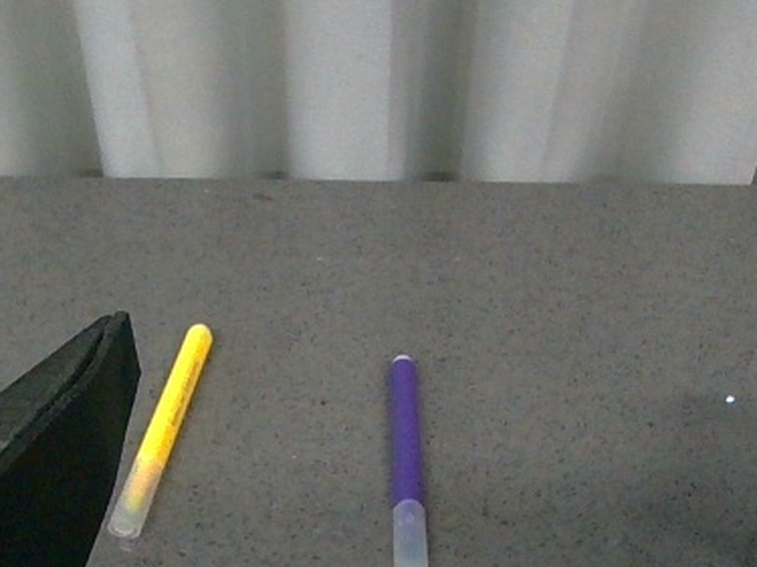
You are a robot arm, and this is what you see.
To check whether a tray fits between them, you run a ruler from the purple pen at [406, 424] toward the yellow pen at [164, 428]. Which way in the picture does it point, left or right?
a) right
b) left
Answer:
b
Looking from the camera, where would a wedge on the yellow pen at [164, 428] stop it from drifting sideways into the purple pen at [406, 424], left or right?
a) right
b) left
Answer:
a
